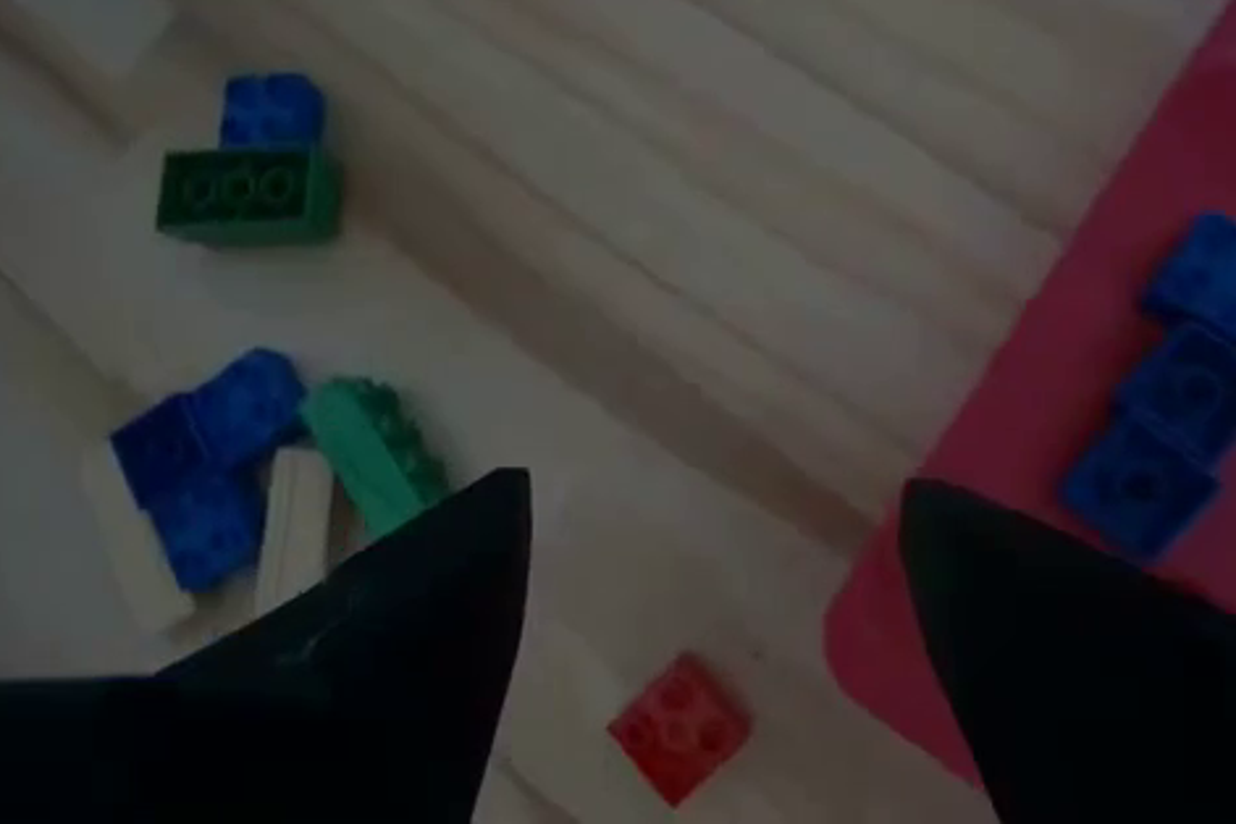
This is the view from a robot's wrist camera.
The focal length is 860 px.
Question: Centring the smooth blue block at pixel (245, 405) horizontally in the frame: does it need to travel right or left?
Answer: right

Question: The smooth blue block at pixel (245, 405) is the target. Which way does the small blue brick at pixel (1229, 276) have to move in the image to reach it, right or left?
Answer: left

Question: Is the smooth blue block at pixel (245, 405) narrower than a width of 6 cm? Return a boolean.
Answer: true

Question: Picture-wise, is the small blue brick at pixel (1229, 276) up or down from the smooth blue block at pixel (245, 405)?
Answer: up

